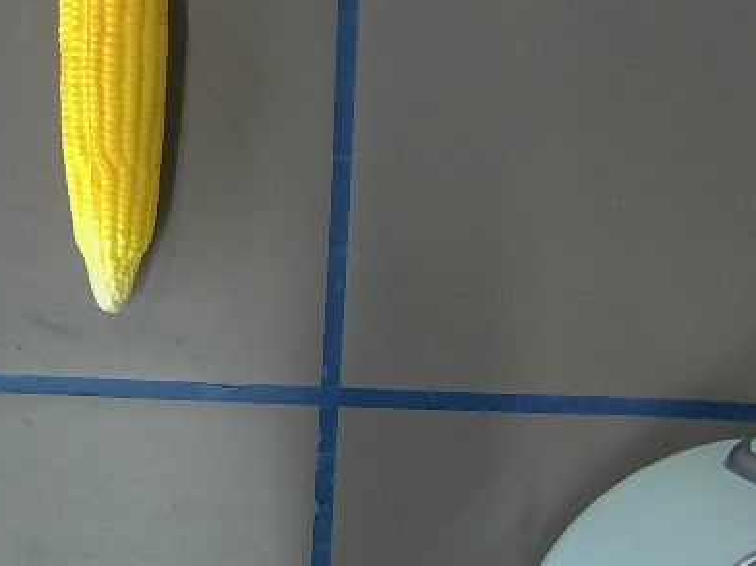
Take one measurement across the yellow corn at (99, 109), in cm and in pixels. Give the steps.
Actual size ≈ 4.6 cm
Edges: (62, 109), (163, 109)
Size in the image = 163 − 62 = 101 px
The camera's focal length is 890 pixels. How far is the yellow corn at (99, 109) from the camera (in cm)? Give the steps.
Distance = focal length × actual size ÷ size in the image = 890 × 4.6 ÷ 101 = 40.5 cm
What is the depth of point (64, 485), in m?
0.47
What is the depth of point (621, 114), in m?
0.44
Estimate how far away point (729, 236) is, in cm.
44.9
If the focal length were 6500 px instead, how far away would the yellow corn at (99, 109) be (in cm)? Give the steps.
Distance = focal length × actual size ÷ size in the image = 6500 × 4.6 ÷ 101 = 296.0 cm
